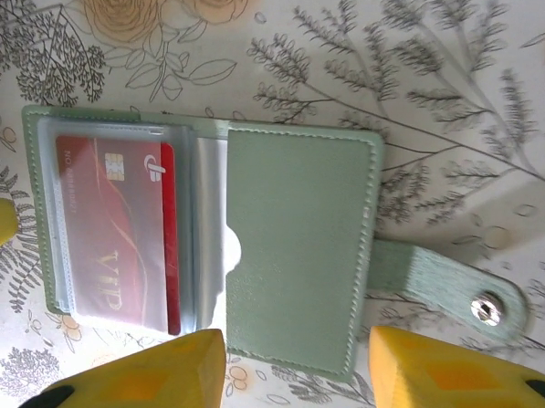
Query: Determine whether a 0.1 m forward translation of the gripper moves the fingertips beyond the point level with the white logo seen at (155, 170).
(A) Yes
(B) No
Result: (A)
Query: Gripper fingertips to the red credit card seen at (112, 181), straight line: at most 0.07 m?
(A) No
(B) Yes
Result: (A)
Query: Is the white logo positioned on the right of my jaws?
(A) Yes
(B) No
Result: (B)
